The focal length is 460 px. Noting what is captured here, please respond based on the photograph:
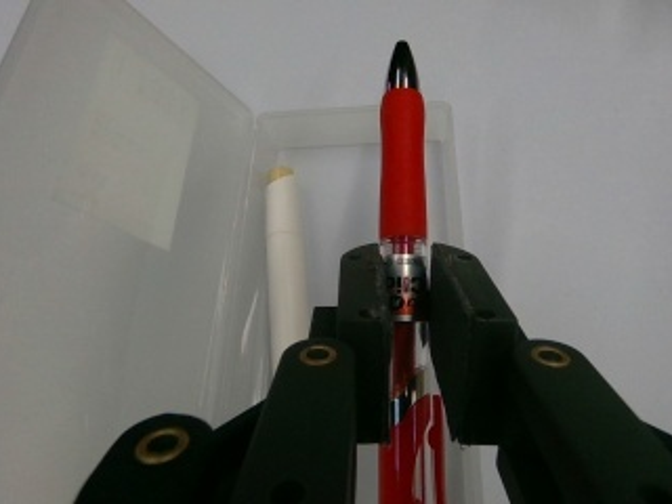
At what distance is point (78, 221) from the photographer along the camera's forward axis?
0.377 ft

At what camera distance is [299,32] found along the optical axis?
21.9 cm

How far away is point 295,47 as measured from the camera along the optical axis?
0.215 m

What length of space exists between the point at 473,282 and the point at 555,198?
9.9 centimetres

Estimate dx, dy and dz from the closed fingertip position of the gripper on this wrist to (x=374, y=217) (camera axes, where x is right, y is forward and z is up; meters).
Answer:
(-0.002, 0.057, 0.020)

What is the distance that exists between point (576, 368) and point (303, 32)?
8.00 inches

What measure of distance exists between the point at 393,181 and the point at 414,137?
0.011m

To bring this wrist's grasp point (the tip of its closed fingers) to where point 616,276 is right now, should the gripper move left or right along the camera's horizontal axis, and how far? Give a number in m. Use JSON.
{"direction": "right", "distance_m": 0.076}

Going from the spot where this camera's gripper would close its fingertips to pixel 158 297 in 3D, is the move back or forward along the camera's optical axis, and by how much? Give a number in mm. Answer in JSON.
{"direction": "forward", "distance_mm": 20}

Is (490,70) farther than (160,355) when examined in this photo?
Yes

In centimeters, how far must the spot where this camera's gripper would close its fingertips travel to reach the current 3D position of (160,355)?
7.2

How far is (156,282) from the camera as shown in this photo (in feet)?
0.434

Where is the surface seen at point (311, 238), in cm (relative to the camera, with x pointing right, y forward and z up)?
(-0.9, 17.0, 0.5)

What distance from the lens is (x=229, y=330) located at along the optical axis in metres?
0.161

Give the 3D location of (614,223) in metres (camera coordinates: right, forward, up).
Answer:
(0.097, 0.152, 0.010)

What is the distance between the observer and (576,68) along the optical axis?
18.2 centimetres

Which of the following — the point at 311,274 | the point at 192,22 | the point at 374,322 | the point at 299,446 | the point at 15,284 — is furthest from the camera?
the point at 192,22

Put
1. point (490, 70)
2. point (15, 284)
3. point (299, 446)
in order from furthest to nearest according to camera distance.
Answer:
point (490, 70) > point (15, 284) > point (299, 446)

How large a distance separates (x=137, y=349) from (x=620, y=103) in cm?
19.1

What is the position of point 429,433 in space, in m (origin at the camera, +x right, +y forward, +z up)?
(0.018, 0.086, -0.035)

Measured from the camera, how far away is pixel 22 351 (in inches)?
3.97

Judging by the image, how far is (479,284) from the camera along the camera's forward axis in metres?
0.080

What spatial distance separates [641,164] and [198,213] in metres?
0.158

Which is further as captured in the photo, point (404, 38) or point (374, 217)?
point (404, 38)

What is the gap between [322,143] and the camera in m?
0.185

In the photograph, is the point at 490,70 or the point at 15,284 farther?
the point at 490,70

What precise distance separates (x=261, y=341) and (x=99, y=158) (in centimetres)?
7.5
